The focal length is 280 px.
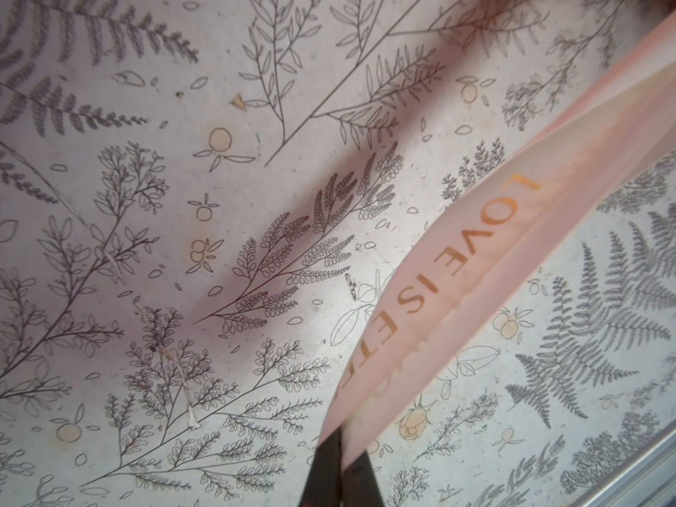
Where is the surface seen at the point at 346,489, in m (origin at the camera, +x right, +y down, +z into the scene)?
(0.002, 0.050, 0.062)

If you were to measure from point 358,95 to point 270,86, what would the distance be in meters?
0.035

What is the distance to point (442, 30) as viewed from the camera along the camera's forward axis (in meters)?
0.120

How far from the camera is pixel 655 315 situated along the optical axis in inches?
6.78

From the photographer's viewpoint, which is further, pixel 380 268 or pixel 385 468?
pixel 385 468

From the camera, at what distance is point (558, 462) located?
0.181 metres

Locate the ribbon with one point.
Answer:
(453, 271)

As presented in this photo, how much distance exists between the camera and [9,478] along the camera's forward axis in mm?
121

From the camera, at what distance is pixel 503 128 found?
132mm

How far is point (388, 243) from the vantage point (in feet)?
0.436

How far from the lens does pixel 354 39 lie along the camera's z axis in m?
0.115

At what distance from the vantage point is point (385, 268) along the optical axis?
0.135 meters

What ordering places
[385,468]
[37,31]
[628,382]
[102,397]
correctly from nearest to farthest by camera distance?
[37,31] < [102,397] < [385,468] < [628,382]

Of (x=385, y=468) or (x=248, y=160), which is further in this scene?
(x=385, y=468)

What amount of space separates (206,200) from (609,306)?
22.6 centimetres

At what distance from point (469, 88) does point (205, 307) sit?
146 millimetres

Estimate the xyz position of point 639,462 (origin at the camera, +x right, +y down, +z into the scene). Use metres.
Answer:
(0.219, 0.141, 0.195)

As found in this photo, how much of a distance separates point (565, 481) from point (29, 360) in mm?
311
